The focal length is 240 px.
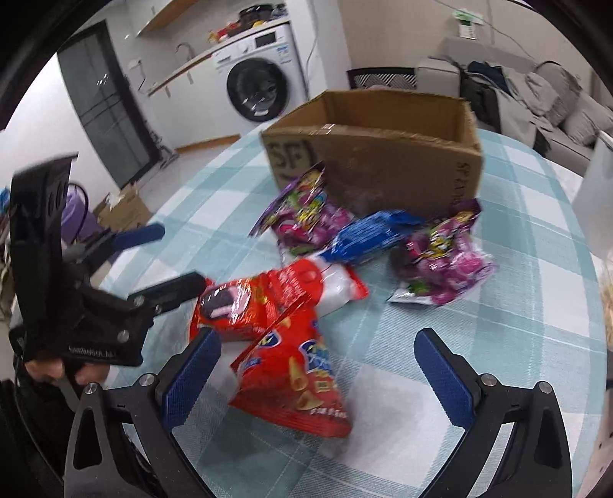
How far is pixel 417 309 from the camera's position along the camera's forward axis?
0.643 feet

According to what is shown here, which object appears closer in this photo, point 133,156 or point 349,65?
point 349,65

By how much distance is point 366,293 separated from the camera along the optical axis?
19.7 cm

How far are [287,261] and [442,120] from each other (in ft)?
0.959

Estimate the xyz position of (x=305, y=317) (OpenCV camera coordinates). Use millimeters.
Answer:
(-9, 38, 169)

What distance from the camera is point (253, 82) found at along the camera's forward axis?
1330mm

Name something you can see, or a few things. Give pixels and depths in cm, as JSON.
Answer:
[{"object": "red corn-snack bag", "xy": [299, 367], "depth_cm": 13.6}]

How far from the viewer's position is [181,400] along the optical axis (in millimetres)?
65

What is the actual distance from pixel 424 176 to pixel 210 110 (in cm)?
235.7

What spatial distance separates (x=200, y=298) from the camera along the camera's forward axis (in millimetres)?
203

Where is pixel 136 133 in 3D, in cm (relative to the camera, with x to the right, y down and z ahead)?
(-220.8, -159.7, 187.4)

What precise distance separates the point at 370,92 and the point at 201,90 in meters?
2.171

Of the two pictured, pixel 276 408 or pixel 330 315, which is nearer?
pixel 276 408

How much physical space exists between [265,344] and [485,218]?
0.951 feet

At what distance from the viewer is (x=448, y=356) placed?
0.260ft

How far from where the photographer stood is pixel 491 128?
765 millimetres

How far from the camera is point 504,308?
0.172m

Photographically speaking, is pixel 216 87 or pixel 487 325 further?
pixel 216 87
